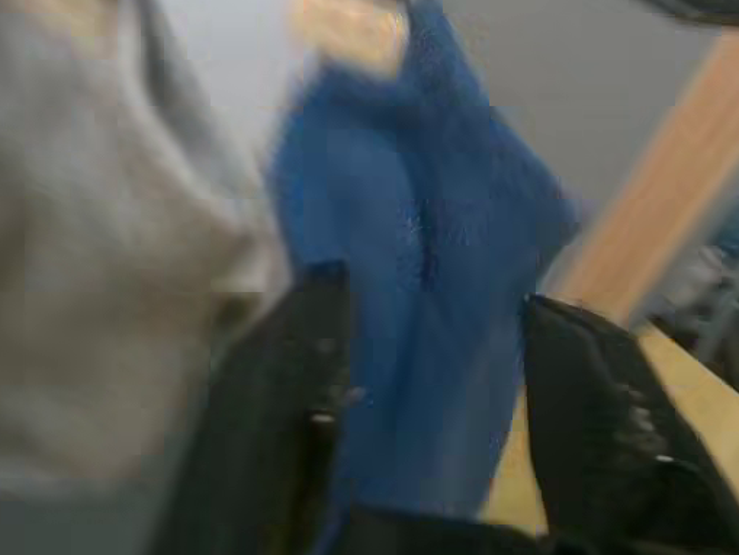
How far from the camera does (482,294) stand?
105 millimetres

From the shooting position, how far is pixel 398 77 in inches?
4.12

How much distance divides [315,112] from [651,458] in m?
0.079

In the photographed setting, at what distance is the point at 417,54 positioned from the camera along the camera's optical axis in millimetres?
104

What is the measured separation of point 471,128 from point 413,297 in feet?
0.106

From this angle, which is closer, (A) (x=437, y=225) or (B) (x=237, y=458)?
(B) (x=237, y=458)

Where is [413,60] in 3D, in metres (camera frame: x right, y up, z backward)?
(0.008, 0.040, -0.104)

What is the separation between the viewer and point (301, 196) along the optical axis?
106mm

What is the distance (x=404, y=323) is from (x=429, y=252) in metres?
0.014

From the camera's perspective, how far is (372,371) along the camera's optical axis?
0.105 meters

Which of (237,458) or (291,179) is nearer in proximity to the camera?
(237,458)

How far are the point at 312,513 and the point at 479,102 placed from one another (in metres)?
0.074

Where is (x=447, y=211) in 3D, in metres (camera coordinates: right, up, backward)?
(0.015, 0.012, -0.104)

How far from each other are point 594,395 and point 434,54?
67mm

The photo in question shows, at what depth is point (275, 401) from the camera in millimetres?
64

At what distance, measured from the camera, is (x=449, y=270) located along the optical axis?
105 mm

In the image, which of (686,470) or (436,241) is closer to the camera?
(686,470)

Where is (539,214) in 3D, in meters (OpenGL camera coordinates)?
(0.030, 0.011, -0.100)

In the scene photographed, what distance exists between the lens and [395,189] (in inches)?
4.15

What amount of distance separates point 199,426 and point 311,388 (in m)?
0.014

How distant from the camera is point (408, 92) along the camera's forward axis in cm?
10.4
